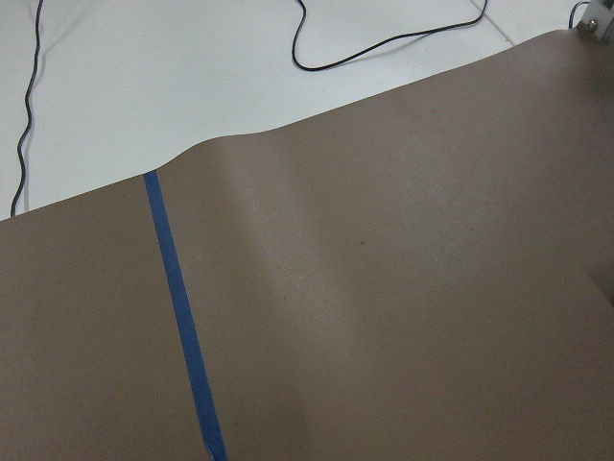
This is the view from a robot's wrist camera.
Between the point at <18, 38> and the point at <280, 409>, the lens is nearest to the point at <280, 409>.
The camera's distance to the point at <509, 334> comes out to 25.1 cm.
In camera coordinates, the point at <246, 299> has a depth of 27.6 cm.
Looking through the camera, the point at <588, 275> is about 26.4 cm away.
